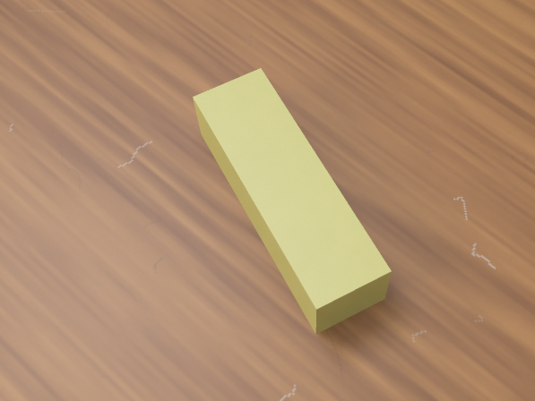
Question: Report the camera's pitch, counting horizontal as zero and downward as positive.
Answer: 61°

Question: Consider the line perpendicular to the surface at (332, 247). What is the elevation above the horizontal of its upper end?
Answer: 90°

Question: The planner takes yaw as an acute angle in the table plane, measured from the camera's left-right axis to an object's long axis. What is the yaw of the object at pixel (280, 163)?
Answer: 63°

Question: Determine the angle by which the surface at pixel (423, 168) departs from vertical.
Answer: 90°

